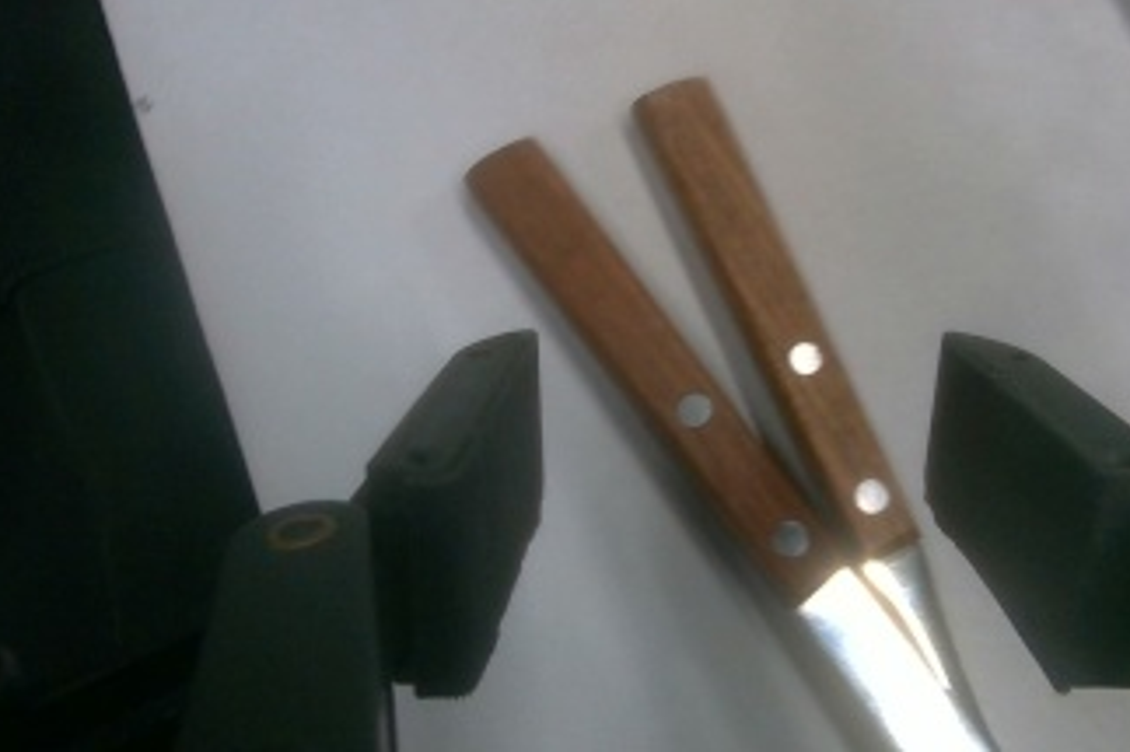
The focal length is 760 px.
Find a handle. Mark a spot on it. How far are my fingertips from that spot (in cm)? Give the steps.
Where the fingertips would meet: pixel (727, 377), depth ≈ 11.2 cm
Handle: pixel (680, 117), depth ≈ 14.9 cm
Forward = object depth - fingertip depth = 14.9 - 11.2 = 3.7 cm
Right of the fingertips ≈ -0.6 cm
Down from the fingertips ≈ -4.9 cm
Distance = √(forward² + right² + down²) = √(3.7² + (-0.6)² + (-4.9)²) = 6.2 cm
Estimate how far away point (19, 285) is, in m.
0.14
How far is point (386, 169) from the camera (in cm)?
15.0
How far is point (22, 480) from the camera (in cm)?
13.0
